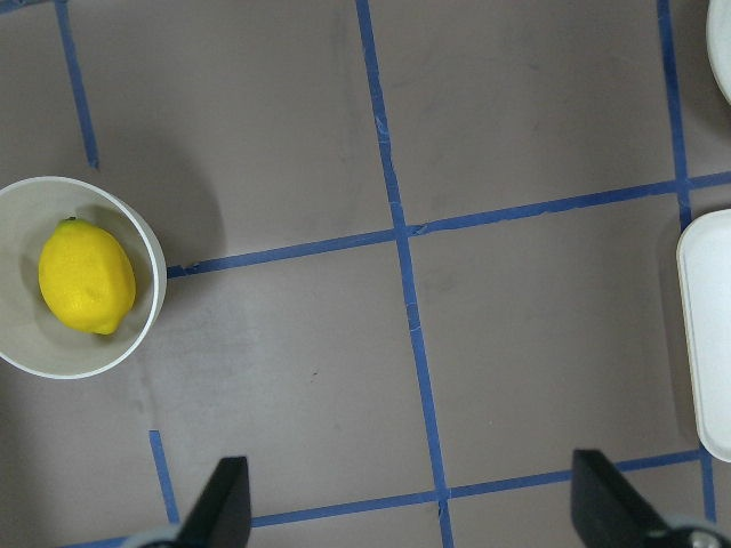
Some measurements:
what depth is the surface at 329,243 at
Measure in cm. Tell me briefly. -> 45.1 cm.
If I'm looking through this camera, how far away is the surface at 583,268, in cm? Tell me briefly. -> That's 45.0 cm.
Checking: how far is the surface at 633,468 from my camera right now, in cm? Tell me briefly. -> Close to 47.4 cm.
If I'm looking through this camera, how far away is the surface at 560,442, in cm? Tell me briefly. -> That's 47.1 cm.
